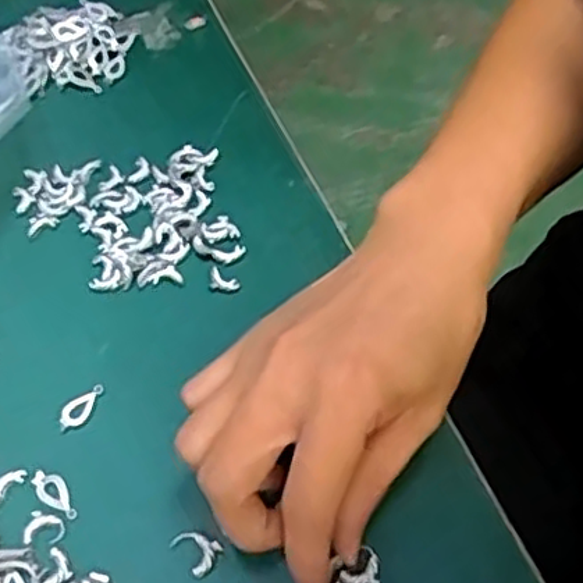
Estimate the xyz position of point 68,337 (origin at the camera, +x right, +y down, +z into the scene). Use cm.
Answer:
(-8.8, 1.8, 32.7)

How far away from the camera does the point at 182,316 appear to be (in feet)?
1.087

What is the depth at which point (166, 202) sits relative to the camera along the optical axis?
35.8 centimetres

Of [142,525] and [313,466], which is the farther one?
[142,525]

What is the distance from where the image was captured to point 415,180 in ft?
1.021

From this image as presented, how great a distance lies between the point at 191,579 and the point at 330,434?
7.7 cm

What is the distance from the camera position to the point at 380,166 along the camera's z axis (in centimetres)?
130.6

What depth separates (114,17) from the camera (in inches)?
16.72

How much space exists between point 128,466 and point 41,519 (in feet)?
0.112

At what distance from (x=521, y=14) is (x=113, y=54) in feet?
0.644

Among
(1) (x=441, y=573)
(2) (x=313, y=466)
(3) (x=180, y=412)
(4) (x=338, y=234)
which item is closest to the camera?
(2) (x=313, y=466)

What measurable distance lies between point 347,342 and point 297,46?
1367 millimetres

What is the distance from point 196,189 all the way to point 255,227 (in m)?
0.032

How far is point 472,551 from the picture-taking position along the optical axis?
276 millimetres

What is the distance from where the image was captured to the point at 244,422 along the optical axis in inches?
9.91

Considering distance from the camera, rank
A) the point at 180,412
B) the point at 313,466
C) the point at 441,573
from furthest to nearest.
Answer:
the point at 180,412
the point at 441,573
the point at 313,466

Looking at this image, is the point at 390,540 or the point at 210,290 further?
the point at 210,290

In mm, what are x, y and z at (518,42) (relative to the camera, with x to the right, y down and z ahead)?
(102, -112, 371)

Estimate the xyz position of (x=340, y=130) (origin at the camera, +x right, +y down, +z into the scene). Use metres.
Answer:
(0.081, -0.269, 1.376)

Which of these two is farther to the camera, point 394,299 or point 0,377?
point 0,377

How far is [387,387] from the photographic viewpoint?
0.811ft

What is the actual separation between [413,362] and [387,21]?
142.5cm

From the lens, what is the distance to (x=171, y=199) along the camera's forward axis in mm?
359
